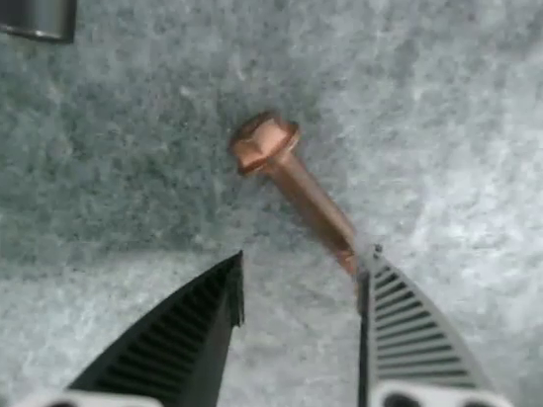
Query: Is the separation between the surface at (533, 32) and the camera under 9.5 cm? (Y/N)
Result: N
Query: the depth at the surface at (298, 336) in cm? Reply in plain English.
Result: The surface at (298, 336) is at a depth of 14.1 cm.
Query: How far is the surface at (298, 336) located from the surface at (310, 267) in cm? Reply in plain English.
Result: The distance from the surface at (298, 336) to the surface at (310, 267) is 2.3 cm.
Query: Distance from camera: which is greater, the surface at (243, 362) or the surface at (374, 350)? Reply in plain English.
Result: Comparing how far the surface at (243, 362) and the surface at (374, 350) are from the camera, the farther is the surface at (243, 362).
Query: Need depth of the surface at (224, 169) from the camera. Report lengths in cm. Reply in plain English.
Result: Seen from the camera, the surface at (224, 169) lies at a depth of 12.4 cm.
